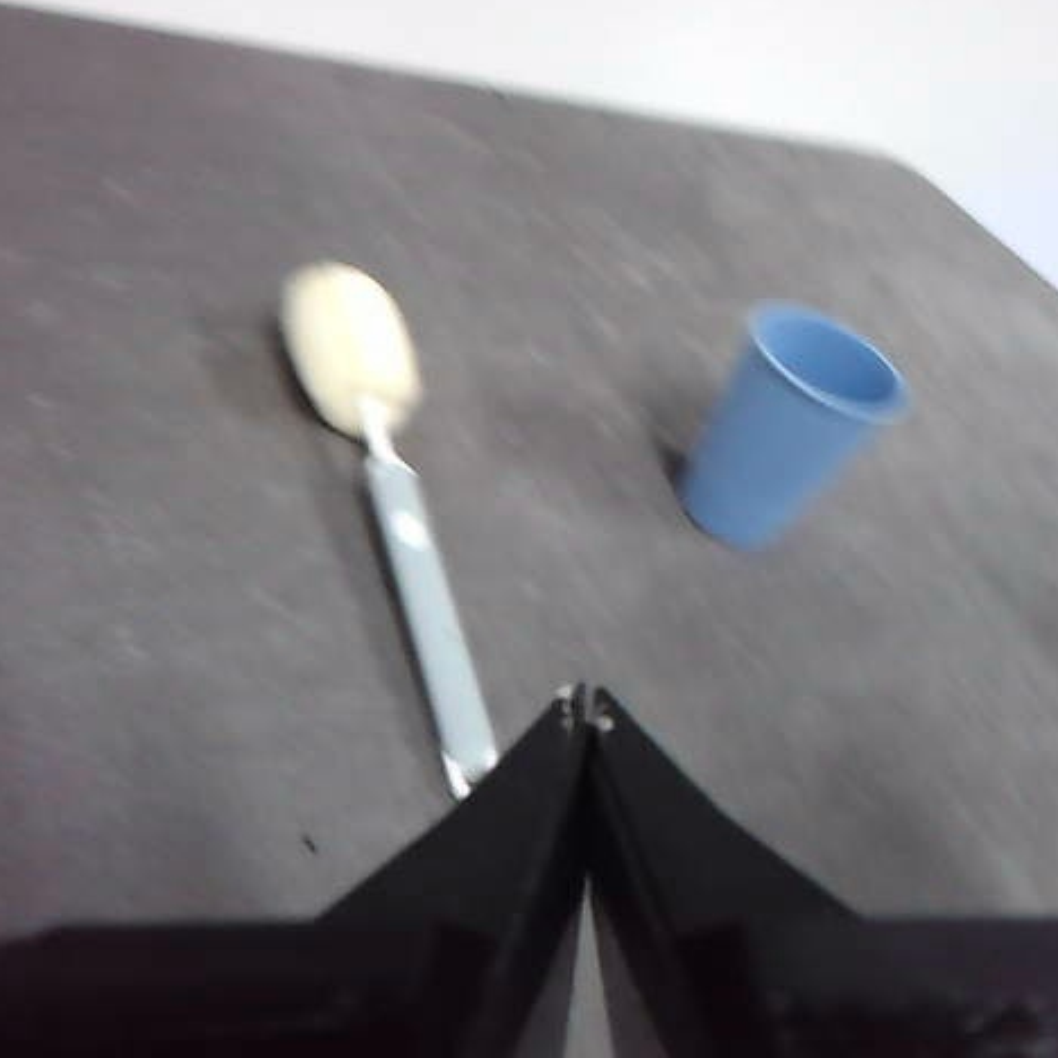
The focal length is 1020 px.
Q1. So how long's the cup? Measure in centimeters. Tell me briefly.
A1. At its longest, the cup measures roughly 12.4 centimetres.

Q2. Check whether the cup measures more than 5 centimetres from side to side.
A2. Yes

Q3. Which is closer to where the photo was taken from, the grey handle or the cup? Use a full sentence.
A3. From the camera's viewpoint, the closer of the grey handle and the cup is the grey handle.

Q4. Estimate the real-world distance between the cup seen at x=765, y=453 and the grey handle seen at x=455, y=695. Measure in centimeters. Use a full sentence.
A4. In the real scene, the cup seen at x=765, y=453 and the grey handle seen at x=455, y=695 are separated by 20.1 centimetres, point to point.

